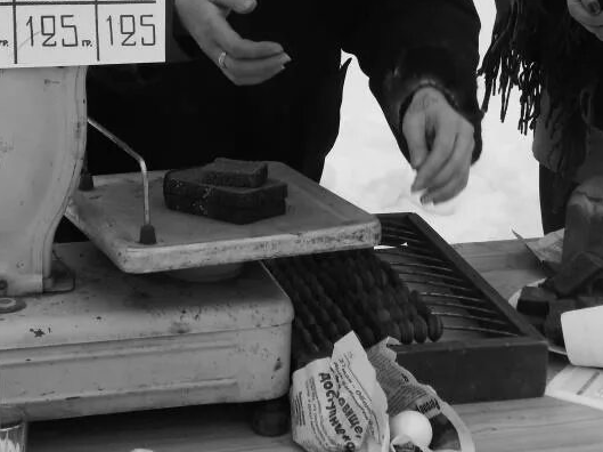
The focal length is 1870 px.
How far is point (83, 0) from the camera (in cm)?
179.6
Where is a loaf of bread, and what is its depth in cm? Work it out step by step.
Location: (222, 198)
Opposite edges: (164, 190), (285, 206)
Span in pixels = sqrt((285 - 164)^2 + (206 - 190)^2) = 122 px
Physical span ≈ 12.2 cm
Depth = focal length * physical span / span in pixels = 1870 * 12.2 / 122 = 187.0 cm
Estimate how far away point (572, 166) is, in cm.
286.9
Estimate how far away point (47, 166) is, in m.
1.824
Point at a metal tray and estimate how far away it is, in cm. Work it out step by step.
Location: (210, 235)
Opposite edges: (67, 216), (377, 227)
Span in pixels = sqrt((377 - 67)^2 + (227 - 216)^2) = 310 px
Physical span ≈ 30.6 cm
Depth = focal length * physical span / span in pixels = 1870 * 30.6 / 310 = 184.6 cm
